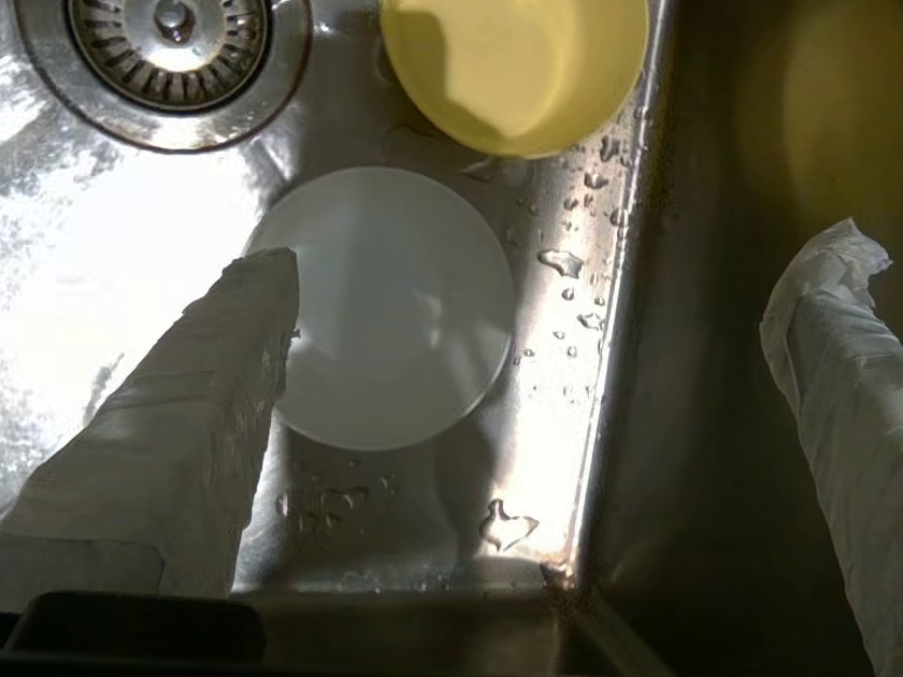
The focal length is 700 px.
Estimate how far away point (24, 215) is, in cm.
30.0
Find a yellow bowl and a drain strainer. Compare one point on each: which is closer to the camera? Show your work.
Yellow bowl: at (514, 14), depth ≈ 34.0 cm
Drain strainer: at (165, 17), depth ≈ 30.3 cm
Compare the depths: 30.3 < 34.0
Closer to the camera: drain strainer
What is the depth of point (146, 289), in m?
0.316
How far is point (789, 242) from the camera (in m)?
0.282
